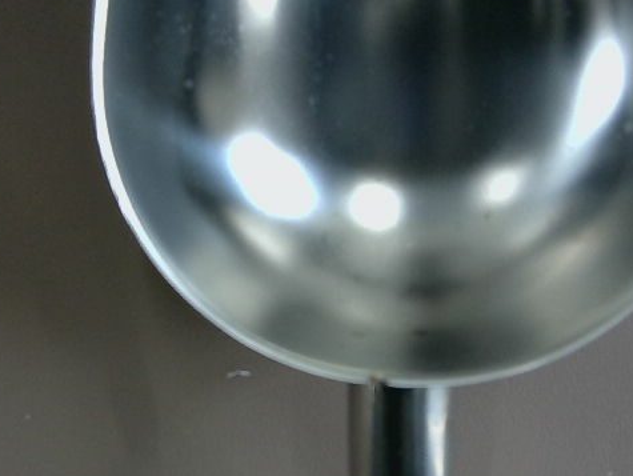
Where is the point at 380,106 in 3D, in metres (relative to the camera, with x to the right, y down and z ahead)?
(0.014, -0.029, 0.136)

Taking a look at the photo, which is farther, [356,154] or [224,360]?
[224,360]

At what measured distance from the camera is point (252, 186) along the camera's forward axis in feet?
0.438

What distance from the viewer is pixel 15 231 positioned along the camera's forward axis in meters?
0.149

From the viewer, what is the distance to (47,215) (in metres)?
0.148

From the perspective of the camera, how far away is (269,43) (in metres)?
0.131

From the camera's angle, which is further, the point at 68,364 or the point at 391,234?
the point at 68,364

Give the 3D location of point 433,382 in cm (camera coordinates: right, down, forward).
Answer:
(2.3, 2.8, 12.2)

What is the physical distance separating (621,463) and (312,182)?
110mm

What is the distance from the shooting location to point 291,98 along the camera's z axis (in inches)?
5.27

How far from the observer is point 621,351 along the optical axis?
15.4 cm

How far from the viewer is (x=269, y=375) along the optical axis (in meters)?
0.158

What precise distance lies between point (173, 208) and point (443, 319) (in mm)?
61

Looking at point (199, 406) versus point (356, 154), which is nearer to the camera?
point (356, 154)

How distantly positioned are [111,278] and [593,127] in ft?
0.383

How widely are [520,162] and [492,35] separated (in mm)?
27

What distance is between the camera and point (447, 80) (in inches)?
5.31

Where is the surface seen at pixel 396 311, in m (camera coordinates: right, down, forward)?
(0.017, 0.016, 0.132)

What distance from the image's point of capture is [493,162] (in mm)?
138

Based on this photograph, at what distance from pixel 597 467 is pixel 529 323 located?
0.060m

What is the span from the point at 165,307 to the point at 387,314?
0.057 metres
